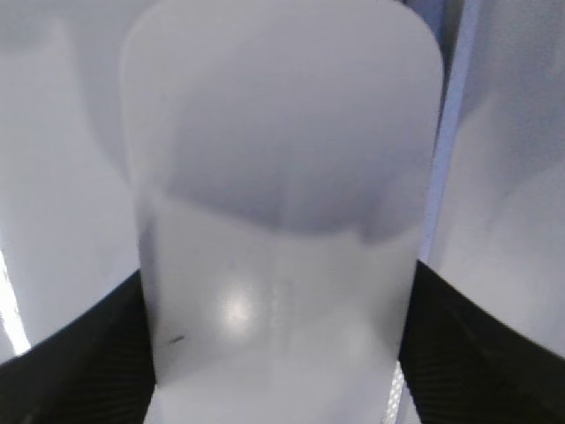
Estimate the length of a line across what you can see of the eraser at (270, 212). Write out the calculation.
Actual size: about 6.1 cm
Edges: (137, 212), (424, 212)
Size in pixels = 424 - 137 = 287 px
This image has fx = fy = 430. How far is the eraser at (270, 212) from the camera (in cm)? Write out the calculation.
Distance = focal length * actual size / size in pixels = 430 * 6.1 / 287 = 9.1 cm
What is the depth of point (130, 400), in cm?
9.0
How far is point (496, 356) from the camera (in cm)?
7.4
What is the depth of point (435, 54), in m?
0.082
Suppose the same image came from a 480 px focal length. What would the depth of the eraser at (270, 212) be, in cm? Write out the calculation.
Distance = focal length * actual size / size in pixels = 480 * 6.1 / 287 = 10.2 cm
